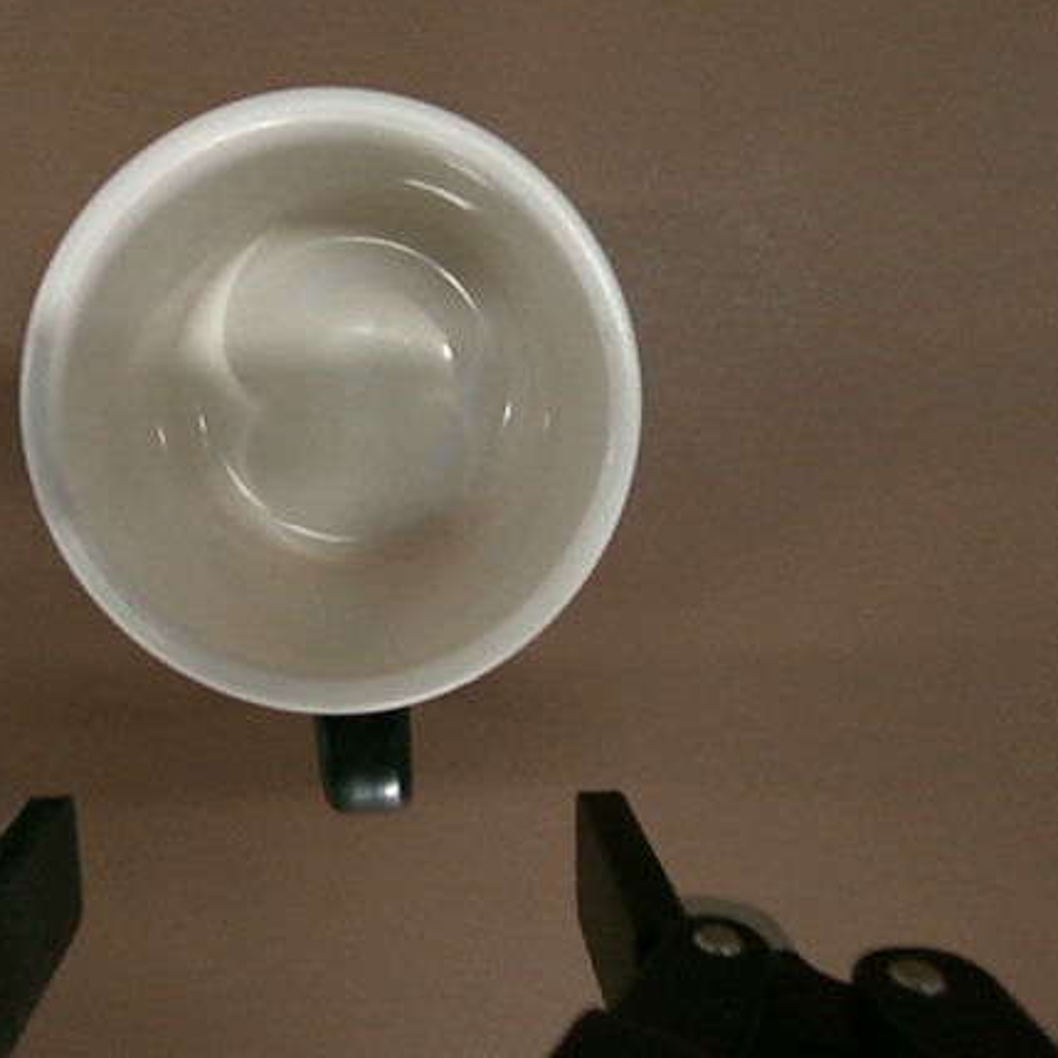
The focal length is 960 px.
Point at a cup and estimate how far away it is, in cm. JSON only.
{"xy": [331, 385], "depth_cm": 20.9}
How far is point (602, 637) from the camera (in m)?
0.22
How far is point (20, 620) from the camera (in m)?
0.22
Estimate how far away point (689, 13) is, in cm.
21.2
